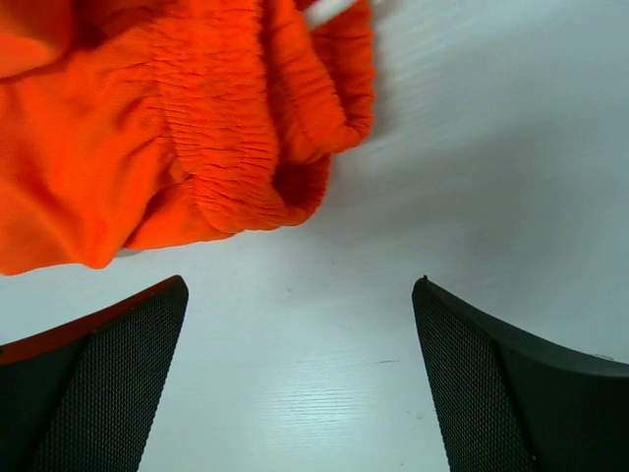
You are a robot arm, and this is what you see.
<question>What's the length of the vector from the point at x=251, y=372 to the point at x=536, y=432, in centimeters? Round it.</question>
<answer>25 centimeters</answer>
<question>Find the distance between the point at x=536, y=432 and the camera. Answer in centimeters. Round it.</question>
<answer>It's about 7 centimeters away.</answer>
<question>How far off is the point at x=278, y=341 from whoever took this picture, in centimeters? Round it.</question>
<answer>The point at x=278, y=341 sits about 26 centimeters away.</answer>
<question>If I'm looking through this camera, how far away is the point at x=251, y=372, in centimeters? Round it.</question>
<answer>Roughly 29 centimeters.</answer>
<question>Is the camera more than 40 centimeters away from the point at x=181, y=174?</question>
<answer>No</answer>
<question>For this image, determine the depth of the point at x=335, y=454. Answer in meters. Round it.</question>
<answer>Roughly 0.32 meters.</answer>
